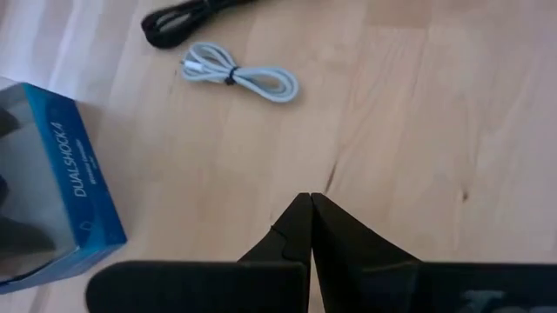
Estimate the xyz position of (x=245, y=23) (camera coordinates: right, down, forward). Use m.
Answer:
(-0.033, -0.128, 0.265)

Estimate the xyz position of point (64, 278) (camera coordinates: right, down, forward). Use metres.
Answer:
(-0.200, 0.110, 0.257)

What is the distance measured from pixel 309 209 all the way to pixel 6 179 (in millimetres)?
250

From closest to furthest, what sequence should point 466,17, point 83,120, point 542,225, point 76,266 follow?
point 542,225, point 466,17, point 76,266, point 83,120

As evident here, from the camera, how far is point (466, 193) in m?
0.196

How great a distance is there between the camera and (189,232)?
0.816 ft

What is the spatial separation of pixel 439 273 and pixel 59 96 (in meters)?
0.367

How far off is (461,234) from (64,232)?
29.6 centimetres

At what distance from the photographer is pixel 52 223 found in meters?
0.221

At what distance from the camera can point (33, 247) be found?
203 mm

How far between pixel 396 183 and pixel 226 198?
0.453 ft

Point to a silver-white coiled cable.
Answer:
(244, 76)

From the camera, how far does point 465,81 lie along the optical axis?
0.206m

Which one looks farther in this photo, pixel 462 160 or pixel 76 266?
pixel 76 266

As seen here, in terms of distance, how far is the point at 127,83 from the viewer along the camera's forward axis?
29.4 centimetres

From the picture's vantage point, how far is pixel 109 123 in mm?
293

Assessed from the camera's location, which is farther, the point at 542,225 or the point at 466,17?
the point at 466,17

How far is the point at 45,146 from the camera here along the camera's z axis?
241 millimetres
